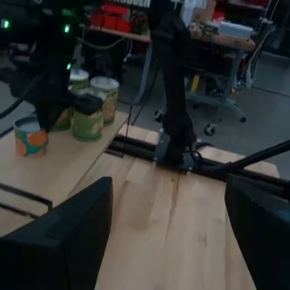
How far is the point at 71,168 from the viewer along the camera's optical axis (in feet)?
1.63

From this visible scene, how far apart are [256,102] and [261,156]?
11.707 feet

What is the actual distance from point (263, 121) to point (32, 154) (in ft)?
11.17

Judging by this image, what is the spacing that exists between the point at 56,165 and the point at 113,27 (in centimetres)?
269.0

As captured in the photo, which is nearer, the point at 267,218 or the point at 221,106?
the point at 267,218

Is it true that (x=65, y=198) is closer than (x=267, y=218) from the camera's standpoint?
No

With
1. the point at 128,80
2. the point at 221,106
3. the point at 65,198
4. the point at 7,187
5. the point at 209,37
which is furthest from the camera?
the point at 128,80

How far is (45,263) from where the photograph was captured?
2.02 inches

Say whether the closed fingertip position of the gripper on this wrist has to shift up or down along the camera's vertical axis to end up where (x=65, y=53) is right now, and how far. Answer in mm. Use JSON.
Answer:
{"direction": "up", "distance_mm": 164}

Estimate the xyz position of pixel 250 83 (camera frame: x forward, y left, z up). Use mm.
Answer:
(3370, -1374, 794)

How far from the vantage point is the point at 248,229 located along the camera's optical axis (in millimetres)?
87

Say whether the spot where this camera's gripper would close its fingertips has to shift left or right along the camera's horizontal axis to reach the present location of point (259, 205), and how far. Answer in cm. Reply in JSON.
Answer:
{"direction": "right", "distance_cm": 2.3}

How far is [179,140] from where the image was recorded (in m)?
0.76

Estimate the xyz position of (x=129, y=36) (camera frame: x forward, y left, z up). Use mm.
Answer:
(2829, 168, 1181)

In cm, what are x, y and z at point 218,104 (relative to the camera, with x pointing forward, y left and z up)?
(310.9, -88.5, 48.8)

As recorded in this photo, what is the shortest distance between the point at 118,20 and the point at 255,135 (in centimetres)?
199.6

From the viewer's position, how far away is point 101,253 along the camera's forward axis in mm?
90

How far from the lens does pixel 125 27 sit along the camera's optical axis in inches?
111.33

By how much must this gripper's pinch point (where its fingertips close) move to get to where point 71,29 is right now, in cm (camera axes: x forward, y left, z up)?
(29.1, 12.4, 19.7)

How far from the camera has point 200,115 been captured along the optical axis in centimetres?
322.5

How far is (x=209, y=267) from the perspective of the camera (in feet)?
1.75

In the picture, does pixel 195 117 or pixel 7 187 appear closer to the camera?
pixel 7 187

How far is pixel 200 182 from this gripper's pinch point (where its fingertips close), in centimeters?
68.3

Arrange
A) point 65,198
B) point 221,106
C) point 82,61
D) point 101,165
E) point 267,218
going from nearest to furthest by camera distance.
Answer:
point 267,218
point 65,198
point 101,165
point 221,106
point 82,61

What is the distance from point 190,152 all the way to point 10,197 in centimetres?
52.4

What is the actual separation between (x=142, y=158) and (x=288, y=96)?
14.858 ft

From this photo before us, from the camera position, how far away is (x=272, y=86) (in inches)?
188.55
